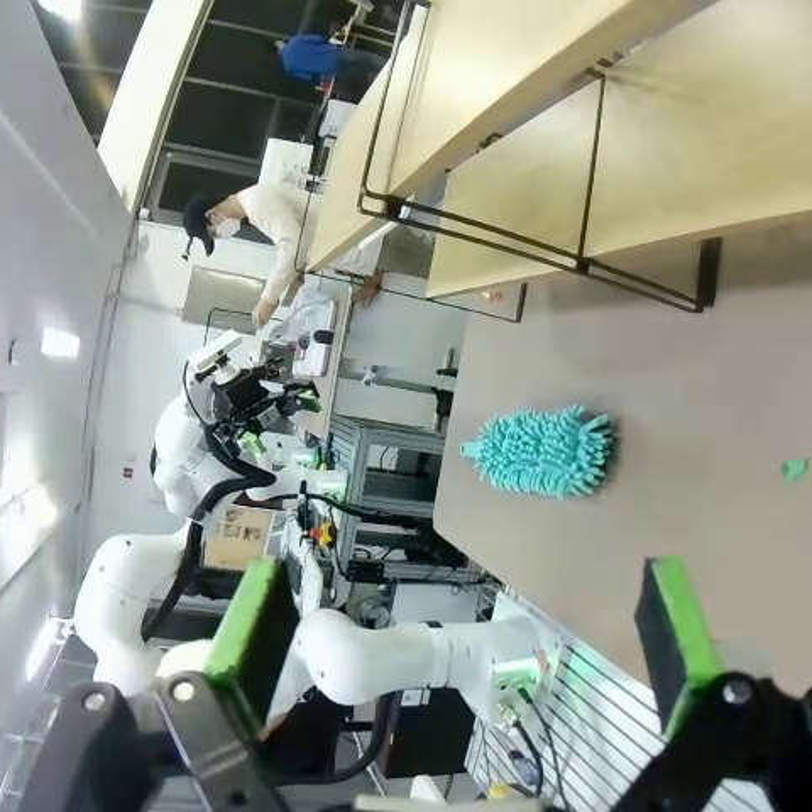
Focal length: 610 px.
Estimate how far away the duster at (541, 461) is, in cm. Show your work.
True size ≈ 11.4 cm
Opposite edges: (537, 409), (544, 497)
Size in pixels = √((544 - 537)² + (497 - 409)²) = 88 px
Distance from the camera = focal length · true size / size in pixels = 610 · 11.4 / 88 = 79.0 cm
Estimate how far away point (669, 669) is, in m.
0.10
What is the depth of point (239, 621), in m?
0.11
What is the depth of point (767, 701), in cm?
8.6
